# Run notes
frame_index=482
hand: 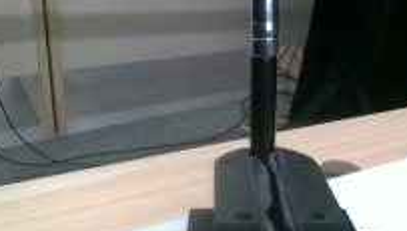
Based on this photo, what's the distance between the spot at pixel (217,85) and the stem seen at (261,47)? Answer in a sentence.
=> The distance of the spot at pixel (217,85) from the stem seen at (261,47) is about 1.83 m.
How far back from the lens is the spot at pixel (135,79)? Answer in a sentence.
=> In camera coordinates, the spot at pixel (135,79) has a depth of 1.84 m.
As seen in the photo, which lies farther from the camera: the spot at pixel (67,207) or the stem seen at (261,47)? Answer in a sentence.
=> From the camera's viewpoint, the farther of the spot at pixel (67,207) and the stem seen at (261,47) is the spot at pixel (67,207).
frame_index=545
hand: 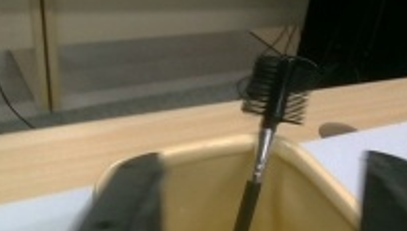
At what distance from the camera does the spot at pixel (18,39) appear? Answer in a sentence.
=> Along the camera's viewing axis, the spot at pixel (18,39) is 1.31 m out.
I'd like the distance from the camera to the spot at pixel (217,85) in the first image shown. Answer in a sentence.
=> Looking through the camera, the spot at pixel (217,85) in the first image shown is about 1.93 m away.
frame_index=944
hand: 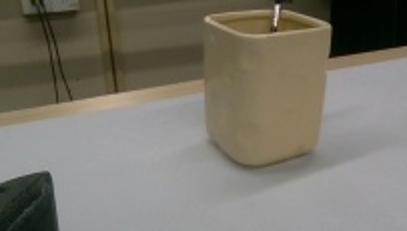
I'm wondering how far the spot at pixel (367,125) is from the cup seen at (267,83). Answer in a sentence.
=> The cup seen at (267,83) and the spot at pixel (367,125) sit about 0.16 m from each other.
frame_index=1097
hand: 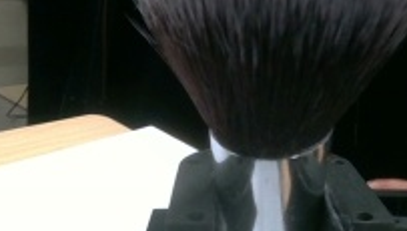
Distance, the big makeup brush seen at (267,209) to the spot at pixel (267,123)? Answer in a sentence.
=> The vector from the big makeup brush seen at (267,209) to the spot at pixel (267,123) has a length of 0.02 m.
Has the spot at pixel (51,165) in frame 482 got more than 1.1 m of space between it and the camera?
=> Yes
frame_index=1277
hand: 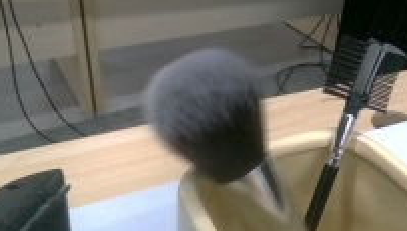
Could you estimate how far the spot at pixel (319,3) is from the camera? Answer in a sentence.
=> Along the camera's viewing axis, the spot at pixel (319,3) is 1.76 m out.
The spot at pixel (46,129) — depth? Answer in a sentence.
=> The spot at pixel (46,129) lies at roughly 1.45 m from the camera.
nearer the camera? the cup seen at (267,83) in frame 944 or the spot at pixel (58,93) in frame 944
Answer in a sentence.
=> For the cup seen at (267,83) in frame 944 versus the spot at pixel (58,93) in frame 944, closer to the camera is the cup seen at (267,83) in frame 944.
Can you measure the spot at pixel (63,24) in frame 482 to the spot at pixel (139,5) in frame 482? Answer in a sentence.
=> Measured point to point, the spot at pixel (63,24) in frame 482 and the spot at pixel (139,5) in frame 482 are 0.24 m apart.
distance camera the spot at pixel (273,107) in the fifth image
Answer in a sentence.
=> Seen from the camera, the spot at pixel (273,107) in the fifth image lies at a depth of 0.42 m.
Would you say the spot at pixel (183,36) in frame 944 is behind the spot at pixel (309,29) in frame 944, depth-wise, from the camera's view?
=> Yes
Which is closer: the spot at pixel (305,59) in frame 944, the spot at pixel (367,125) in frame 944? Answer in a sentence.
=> Comparing the spot at pixel (305,59) in frame 944 with the spot at pixel (367,125) in frame 944, the nearer to the camera is the spot at pixel (305,59) in frame 944.
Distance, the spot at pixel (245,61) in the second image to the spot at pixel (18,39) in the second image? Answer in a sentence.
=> The vector from the spot at pixel (245,61) in the second image to the spot at pixel (18,39) in the second image has a length of 1.04 m.
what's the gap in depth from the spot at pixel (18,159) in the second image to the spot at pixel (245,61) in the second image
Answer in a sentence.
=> Compared with the spot at pixel (18,159) in the second image, the spot at pixel (245,61) in the second image is farther from the lens by 1.73 m.
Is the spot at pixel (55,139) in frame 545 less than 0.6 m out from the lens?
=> Yes
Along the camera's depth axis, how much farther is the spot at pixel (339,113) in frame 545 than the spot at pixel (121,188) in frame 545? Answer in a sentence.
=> The depth of the spot at pixel (339,113) in frame 545 exceeds that of the spot at pixel (121,188) in frame 545 by 0.36 m.
